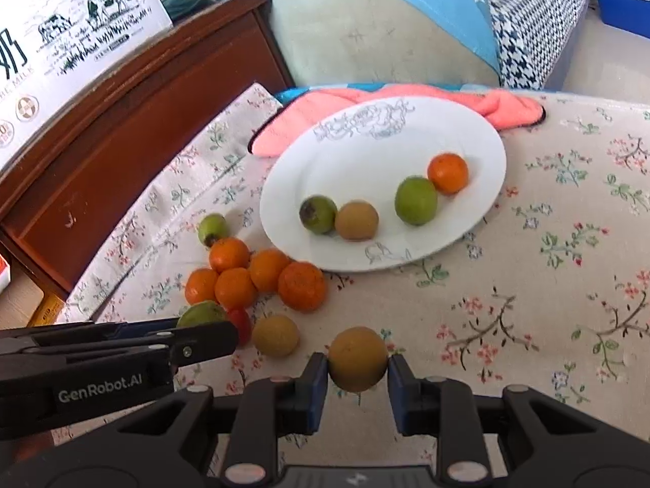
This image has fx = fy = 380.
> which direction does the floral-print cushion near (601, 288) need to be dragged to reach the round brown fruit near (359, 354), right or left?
left
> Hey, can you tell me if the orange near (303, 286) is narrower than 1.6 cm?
no
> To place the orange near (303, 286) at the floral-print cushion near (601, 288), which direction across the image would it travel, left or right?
right
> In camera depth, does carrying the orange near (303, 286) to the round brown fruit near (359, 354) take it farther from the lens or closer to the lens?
closer
